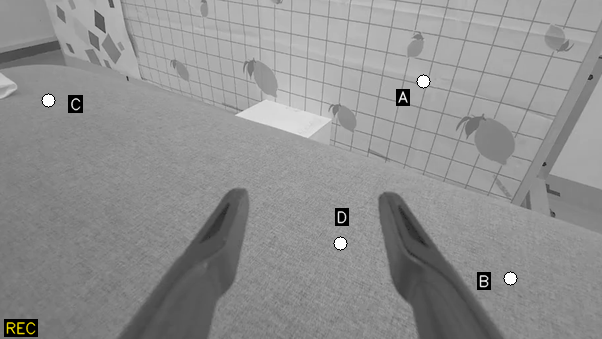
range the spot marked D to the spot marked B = 3.9in
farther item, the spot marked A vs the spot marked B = the spot marked A
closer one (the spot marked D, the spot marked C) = the spot marked D
